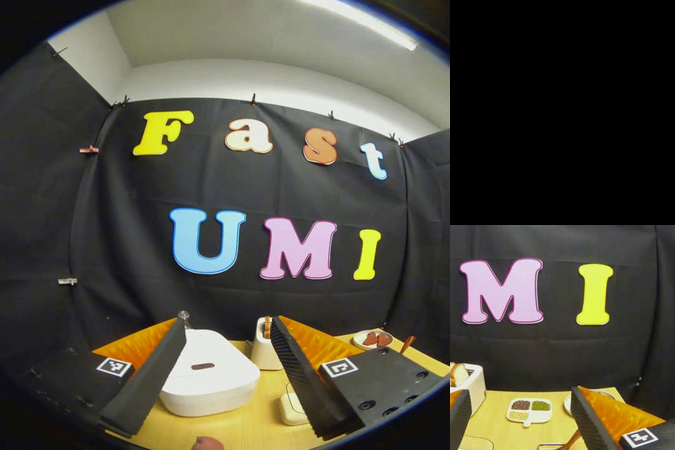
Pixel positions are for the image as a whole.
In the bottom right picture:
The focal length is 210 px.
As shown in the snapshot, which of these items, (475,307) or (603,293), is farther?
(603,293)

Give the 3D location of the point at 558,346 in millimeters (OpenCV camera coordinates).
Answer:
(-16, 47, 932)

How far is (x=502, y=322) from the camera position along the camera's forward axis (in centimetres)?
85.6

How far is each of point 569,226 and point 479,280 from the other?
50.1cm

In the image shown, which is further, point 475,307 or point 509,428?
point 475,307

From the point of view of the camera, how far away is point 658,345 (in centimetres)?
98.5

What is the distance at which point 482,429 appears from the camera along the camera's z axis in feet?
1.88

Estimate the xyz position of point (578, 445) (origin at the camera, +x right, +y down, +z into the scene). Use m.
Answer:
(0.068, 0.364, 0.523)

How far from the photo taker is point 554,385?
0.98 meters

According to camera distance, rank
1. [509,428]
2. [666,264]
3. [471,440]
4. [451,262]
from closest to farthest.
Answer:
1. [471,440]
2. [509,428]
3. [451,262]
4. [666,264]

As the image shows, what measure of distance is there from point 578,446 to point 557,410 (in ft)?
0.70

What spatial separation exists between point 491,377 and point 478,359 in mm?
117

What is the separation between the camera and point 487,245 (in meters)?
0.75

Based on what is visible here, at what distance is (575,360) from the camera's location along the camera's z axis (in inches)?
38.08

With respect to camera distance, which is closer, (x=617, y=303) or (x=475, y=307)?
(x=475, y=307)

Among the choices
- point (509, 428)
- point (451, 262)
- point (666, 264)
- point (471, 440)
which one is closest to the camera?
point (471, 440)

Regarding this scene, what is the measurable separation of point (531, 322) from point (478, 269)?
35.7 cm

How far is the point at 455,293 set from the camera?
0.78 m

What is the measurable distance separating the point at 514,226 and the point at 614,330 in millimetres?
722

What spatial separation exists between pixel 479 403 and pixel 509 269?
63.8 cm

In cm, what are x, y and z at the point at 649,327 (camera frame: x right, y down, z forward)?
(46.8, -4.1, 101.6)

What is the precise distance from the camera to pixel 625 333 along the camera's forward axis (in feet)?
3.24

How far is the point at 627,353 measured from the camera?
1.02 m
